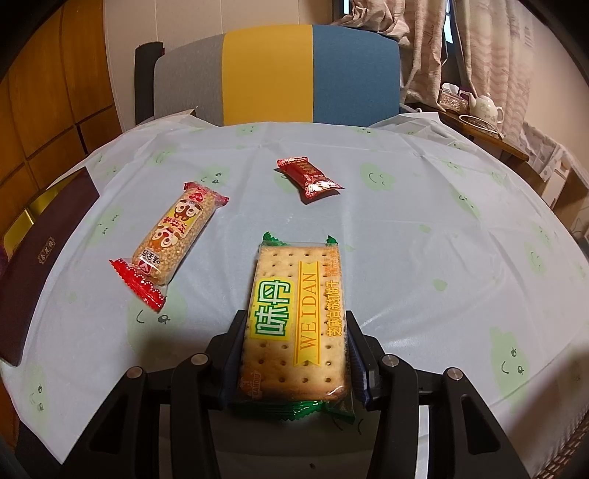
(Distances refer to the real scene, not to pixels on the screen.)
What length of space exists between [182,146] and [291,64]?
2.277 feet

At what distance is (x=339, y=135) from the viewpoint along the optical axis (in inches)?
13.16

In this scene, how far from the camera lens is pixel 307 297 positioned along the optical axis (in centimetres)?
11.1

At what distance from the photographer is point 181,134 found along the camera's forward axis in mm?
369

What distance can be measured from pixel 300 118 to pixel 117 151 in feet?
2.28

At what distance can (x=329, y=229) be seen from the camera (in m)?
0.18

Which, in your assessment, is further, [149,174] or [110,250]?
[149,174]

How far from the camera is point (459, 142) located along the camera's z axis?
400mm

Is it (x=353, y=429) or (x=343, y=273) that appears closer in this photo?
(x=353, y=429)

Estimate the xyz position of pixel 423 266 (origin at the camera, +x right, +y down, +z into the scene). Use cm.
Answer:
(9.9, 0.7, 15.0)

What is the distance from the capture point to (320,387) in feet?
0.27

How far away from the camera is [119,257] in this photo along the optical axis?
0.503 feet

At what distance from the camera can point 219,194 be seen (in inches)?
7.53

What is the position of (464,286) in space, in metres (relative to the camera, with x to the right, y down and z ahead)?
(0.134, 0.022, 0.137)

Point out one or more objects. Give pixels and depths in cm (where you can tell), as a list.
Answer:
- small dark red candy packet [309, 179]: 20.4 cm
- teapot [486, 107]
- pale blue cloth [423, 228]: 18.0 cm
- green-edged cracker pack [296, 321]: 10.2 cm

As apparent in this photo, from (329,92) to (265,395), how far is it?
97.1 centimetres

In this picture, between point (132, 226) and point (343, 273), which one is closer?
point (343, 273)

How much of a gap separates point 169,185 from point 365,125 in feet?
2.79
